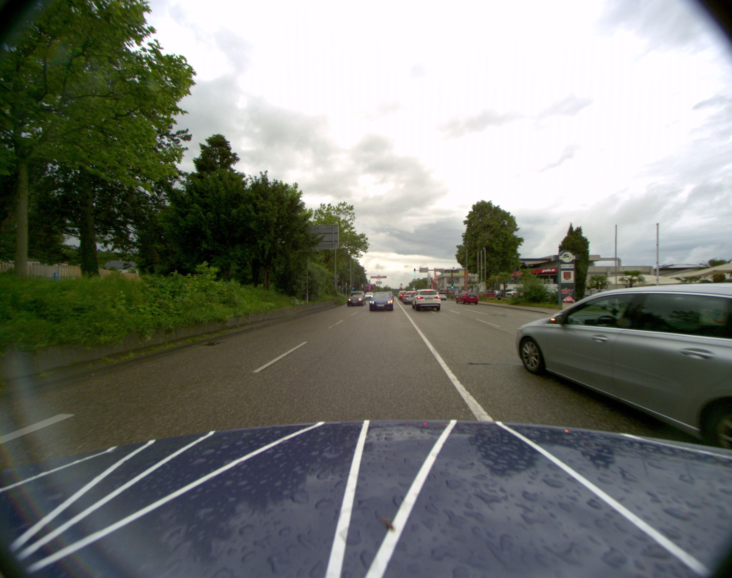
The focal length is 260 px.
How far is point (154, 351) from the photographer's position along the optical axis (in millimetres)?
6995

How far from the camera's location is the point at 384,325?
11984 millimetres

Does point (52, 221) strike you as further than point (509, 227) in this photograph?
No

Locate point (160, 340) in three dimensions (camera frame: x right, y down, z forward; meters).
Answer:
(-5.80, 1.36, 7.21)

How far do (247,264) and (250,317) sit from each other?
7698 mm

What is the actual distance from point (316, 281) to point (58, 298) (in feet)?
52.3

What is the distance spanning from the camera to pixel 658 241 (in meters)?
13.3

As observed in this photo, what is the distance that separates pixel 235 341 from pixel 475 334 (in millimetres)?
8726

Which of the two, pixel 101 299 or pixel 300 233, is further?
pixel 300 233

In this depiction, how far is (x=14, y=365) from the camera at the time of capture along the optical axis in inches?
175

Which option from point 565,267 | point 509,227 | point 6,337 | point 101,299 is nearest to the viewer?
point 6,337

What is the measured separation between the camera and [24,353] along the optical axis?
4.62m

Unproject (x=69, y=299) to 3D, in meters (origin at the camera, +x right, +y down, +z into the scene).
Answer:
(-7.29, 0.17, 6.29)

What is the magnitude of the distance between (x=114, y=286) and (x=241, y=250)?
873 centimetres

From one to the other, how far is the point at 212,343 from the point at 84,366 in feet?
10.7

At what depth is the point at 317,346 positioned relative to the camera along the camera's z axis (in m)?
7.81

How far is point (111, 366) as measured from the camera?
5.80 m

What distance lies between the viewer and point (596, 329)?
3.32 meters

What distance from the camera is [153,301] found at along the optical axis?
8290 millimetres

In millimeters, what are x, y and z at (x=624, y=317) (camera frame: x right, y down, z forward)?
(3038, 298, 3037)

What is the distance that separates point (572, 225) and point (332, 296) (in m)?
24.0

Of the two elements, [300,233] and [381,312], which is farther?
[381,312]

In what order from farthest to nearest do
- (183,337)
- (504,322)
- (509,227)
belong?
(509,227), (504,322), (183,337)
